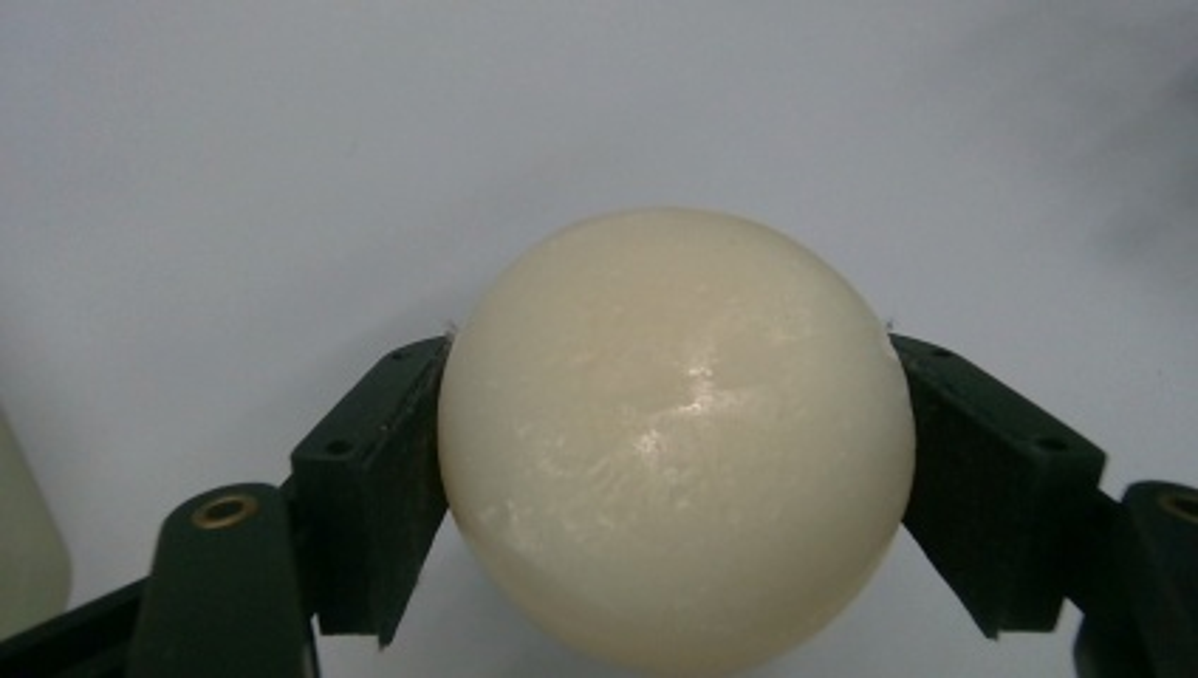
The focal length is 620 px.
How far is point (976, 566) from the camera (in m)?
0.07
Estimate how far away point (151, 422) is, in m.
0.16
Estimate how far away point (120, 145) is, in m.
0.20
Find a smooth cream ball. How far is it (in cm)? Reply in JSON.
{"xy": [676, 433], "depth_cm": 6.3}
